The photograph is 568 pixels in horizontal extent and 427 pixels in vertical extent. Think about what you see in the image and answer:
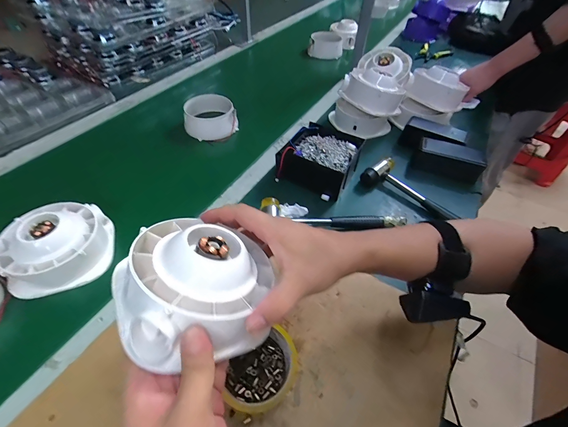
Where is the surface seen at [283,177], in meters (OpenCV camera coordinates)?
(-0.002, -0.070, 0.543)

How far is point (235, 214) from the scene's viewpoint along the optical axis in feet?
0.899

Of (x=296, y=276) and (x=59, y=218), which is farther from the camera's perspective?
(x=59, y=218)

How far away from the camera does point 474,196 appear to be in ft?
1.801

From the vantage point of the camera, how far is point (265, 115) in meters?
1.186

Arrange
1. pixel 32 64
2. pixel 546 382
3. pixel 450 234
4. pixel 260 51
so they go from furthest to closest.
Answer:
pixel 260 51
pixel 32 64
pixel 546 382
pixel 450 234

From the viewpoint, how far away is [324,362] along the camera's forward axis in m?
0.342

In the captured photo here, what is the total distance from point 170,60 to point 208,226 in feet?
2.977

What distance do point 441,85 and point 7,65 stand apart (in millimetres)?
1167

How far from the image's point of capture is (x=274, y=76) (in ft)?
3.610

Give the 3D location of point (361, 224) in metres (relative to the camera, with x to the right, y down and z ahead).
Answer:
(0.131, 0.019, 0.470)

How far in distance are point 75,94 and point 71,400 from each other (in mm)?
719

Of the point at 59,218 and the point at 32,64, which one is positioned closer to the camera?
the point at 59,218

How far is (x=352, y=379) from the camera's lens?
0.331 meters

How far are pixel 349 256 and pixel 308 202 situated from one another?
307 millimetres

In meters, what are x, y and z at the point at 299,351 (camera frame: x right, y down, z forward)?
(0.020, 0.174, 0.350)

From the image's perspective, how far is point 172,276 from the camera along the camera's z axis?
21.7 cm

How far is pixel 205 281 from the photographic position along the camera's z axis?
8.60 inches

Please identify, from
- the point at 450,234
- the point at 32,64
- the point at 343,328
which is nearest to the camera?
the point at 450,234

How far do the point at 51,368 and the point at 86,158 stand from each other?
602mm

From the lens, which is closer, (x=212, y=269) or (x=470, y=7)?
(x=212, y=269)

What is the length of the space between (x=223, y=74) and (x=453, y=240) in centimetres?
105.5

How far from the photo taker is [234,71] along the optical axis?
3.536 feet
